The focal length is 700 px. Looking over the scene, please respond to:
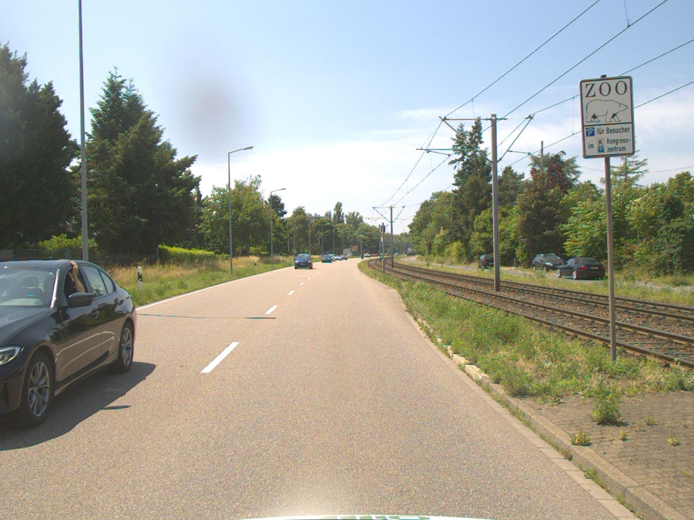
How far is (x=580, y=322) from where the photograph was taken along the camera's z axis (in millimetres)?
17273

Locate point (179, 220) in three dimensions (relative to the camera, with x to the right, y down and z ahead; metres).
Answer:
(-14.32, -3.22, 59.83)

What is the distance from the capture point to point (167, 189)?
59841mm

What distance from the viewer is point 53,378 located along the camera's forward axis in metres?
6.72

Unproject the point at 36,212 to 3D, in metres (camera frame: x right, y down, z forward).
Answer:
(-14.99, -2.16, 33.55)

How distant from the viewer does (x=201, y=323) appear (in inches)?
627

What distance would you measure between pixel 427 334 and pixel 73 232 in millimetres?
43752

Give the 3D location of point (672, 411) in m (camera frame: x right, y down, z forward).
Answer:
(2.95, 1.32, 6.41)

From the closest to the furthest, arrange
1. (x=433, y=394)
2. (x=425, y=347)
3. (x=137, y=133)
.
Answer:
(x=433, y=394)
(x=425, y=347)
(x=137, y=133)

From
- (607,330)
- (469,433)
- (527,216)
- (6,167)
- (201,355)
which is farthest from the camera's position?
(527,216)

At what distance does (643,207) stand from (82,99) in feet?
105

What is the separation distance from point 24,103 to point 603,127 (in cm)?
2975

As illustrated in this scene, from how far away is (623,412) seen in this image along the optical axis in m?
6.48

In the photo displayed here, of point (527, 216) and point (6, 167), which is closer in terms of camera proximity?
point (6, 167)

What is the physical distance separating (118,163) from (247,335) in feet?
147

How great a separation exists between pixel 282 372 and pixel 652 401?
4.58 m

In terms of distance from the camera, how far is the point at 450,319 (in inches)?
518

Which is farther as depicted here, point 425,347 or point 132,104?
point 132,104

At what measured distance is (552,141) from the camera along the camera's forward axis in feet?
28.1

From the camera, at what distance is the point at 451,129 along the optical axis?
30204mm

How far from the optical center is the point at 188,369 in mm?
9476

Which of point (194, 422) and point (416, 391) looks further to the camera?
point (416, 391)

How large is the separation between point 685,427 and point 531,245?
203 ft
